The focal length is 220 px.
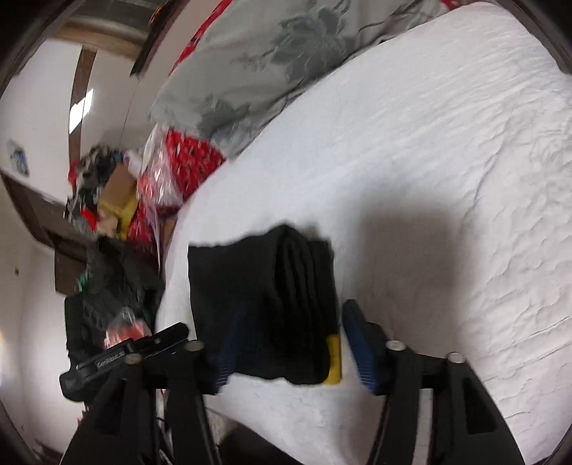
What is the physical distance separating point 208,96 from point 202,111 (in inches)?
1.70

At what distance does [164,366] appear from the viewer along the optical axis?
61 mm

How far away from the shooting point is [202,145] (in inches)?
22.02

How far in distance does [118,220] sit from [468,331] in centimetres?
122.6

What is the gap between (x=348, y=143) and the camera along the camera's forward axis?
206 millimetres

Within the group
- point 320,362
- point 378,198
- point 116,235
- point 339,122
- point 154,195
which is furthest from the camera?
point 116,235

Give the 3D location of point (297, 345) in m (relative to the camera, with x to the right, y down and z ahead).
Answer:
(0.005, 0.068, 0.135)

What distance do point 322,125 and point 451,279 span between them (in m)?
0.233

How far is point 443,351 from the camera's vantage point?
93 millimetres

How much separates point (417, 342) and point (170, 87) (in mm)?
531

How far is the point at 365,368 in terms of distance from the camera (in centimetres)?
7.3

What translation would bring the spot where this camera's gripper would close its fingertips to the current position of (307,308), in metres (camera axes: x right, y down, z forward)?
(0.010, 0.008, 0.016)

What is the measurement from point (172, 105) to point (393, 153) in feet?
1.427

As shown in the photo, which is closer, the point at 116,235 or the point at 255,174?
the point at 255,174

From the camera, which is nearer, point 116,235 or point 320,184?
point 320,184

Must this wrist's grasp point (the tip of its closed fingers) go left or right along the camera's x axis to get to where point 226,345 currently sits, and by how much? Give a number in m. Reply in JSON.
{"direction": "left", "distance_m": 0.026}

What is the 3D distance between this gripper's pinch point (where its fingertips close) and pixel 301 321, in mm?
21

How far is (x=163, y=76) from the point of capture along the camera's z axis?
54.0 cm

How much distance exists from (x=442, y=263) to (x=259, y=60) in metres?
0.392

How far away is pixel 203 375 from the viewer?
64 mm

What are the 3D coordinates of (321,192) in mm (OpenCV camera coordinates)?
(30, -50, 211)

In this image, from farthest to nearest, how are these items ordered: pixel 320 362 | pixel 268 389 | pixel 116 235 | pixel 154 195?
pixel 116 235 → pixel 154 195 → pixel 268 389 → pixel 320 362

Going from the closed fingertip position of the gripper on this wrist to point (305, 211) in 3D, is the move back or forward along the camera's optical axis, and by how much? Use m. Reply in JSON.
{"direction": "forward", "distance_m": 0.090}

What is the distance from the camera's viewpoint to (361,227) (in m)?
0.166

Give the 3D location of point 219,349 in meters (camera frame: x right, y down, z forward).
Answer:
(-0.027, 0.040, 0.074)

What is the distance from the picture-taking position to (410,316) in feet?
0.384

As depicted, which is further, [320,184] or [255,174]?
[255,174]
